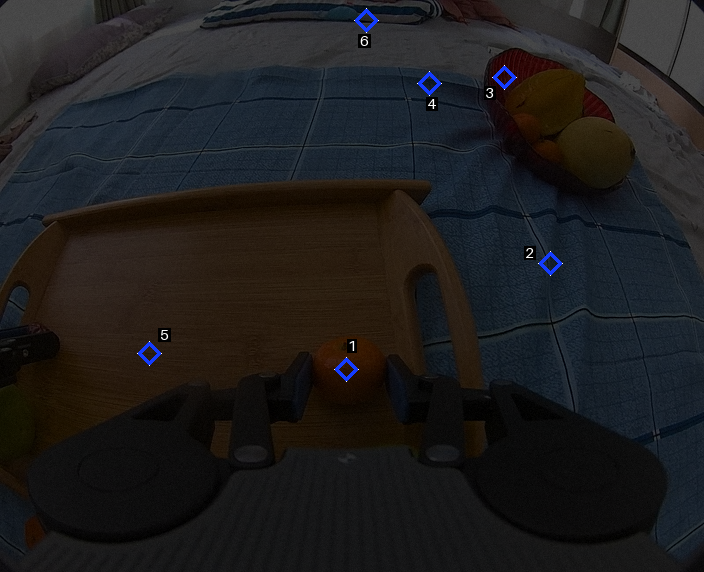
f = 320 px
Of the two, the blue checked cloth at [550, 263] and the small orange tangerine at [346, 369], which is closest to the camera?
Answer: the small orange tangerine
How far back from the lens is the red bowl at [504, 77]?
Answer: 0.309 m
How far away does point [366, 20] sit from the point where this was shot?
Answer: 0.672 m
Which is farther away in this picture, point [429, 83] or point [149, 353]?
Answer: point [429, 83]
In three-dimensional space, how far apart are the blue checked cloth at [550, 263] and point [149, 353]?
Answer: 0.291 m
